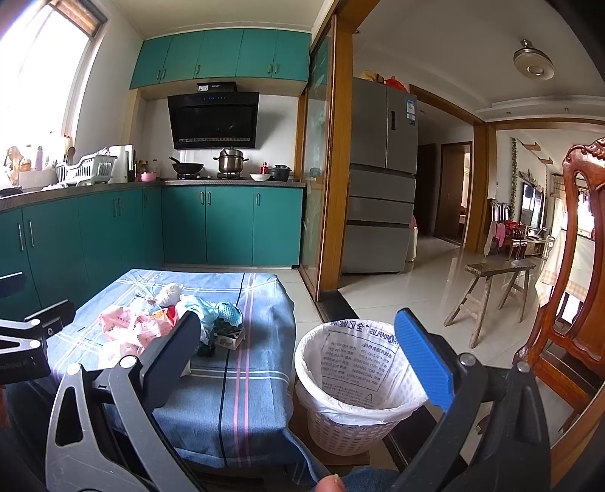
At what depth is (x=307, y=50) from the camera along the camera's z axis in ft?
5.590

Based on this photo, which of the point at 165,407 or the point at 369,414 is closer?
the point at 165,407

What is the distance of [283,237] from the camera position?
207.8cm

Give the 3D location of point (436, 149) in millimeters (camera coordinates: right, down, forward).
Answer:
(2930, -2051, 4049)

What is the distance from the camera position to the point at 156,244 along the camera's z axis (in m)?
1.727

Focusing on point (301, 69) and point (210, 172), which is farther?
point (210, 172)

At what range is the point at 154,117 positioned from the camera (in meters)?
1.967

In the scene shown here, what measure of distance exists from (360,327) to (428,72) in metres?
3.394

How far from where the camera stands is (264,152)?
2.330m

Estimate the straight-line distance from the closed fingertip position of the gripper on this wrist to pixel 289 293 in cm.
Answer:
161.5

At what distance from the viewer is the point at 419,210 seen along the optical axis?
469.2cm

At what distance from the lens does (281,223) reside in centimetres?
203.9

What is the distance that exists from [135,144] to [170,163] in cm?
48.2

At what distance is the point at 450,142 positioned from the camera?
3677 millimetres

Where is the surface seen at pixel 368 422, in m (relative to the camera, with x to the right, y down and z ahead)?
(0.102, 0.262, 0.260)

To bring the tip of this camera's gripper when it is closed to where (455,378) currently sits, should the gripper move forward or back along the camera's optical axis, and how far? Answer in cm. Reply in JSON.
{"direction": "back", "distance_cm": 6.8}

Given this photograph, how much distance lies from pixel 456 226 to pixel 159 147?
5.607 m

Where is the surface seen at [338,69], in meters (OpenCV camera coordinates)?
(0.277, -1.236, 1.272)

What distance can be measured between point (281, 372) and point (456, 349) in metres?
1.217

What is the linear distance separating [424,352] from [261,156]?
250.0 centimetres

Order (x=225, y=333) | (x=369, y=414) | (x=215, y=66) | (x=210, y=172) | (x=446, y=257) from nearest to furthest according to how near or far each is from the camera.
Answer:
(x=369, y=414)
(x=225, y=333)
(x=215, y=66)
(x=210, y=172)
(x=446, y=257)

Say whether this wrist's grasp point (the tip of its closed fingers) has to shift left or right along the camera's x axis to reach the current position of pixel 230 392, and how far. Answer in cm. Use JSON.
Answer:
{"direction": "left", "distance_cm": 10.2}

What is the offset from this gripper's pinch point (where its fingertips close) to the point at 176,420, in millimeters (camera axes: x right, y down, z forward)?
(-167, 198, 84)

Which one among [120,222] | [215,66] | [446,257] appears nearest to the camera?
[120,222]

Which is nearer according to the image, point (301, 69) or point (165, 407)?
point (165, 407)

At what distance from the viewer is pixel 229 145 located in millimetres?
2191

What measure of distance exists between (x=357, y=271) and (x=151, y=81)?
2774 millimetres
